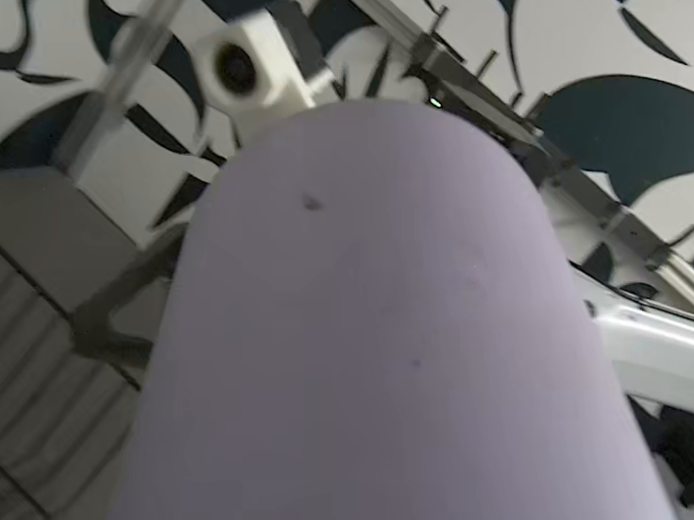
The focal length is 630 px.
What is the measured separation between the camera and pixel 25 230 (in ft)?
2.467

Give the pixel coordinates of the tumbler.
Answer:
[389, 479]

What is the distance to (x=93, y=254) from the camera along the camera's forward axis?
0.805 meters

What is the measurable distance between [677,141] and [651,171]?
4.4 cm

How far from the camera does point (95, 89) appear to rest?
91.9 centimetres

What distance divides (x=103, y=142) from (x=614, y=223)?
0.725 m

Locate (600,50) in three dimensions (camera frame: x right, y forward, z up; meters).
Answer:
(0.311, 0.746, 0.240)

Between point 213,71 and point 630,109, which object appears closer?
point 213,71

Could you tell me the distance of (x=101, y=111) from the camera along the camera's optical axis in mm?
930

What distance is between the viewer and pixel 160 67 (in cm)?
90.5

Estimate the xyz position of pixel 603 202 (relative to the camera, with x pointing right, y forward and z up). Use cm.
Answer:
(32.4, 77.1, 6.9)

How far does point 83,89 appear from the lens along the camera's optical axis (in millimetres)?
902

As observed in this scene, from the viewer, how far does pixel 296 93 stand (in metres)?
0.246

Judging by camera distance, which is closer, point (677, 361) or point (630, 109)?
point (677, 361)

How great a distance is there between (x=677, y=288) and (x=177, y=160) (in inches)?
27.33

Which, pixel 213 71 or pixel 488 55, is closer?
pixel 213 71

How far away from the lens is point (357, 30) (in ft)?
2.694

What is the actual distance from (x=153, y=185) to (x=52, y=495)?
1.630ft
